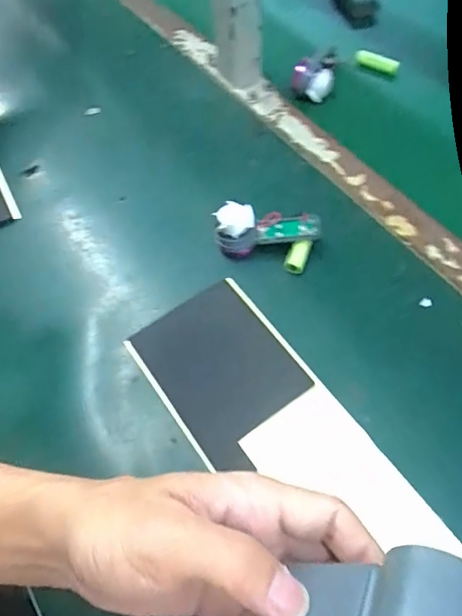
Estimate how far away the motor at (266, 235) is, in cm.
42.1
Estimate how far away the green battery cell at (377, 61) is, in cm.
55.8
